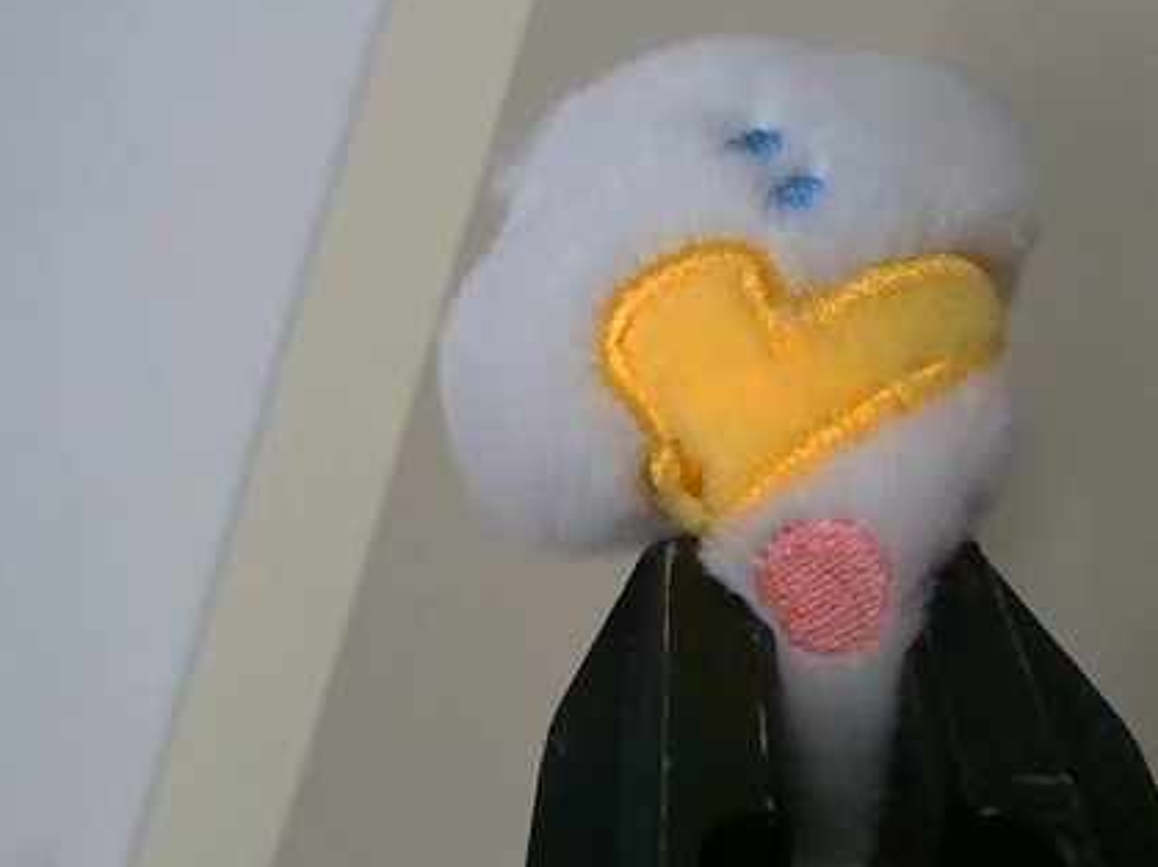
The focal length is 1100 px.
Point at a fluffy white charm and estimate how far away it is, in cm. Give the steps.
Position in the image: (747, 294)
Edges: (446, 329), (982, 512)
Size in pixels = √((982 − 446)² + (512 − 329)²) = 566 px
Real size ≈ 4.2 cm
Distance = focal length × real size / size in pixels = 1100 × 4.2 / 566 = 8.2 cm
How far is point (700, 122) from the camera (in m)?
0.083
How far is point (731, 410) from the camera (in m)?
0.074
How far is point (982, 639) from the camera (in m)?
0.069
